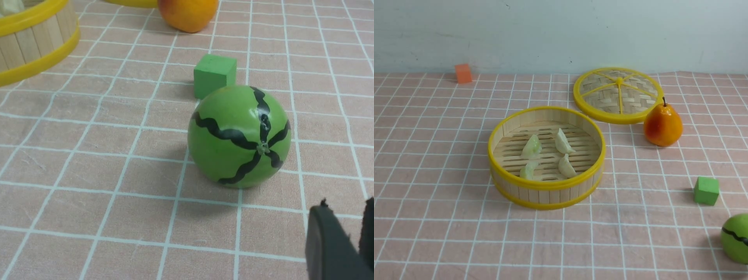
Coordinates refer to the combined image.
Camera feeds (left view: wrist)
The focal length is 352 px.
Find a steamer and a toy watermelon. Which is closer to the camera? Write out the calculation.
Steamer: pixel (9, 42), depth ≈ 36.9 cm
Toy watermelon: pixel (238, 136), depth ≈ 23.0 cm
Depths: 23.0 < 36.9
Answer: toy watermelon
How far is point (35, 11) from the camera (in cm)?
37.7
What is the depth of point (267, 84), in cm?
39.7
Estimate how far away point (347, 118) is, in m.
0.351
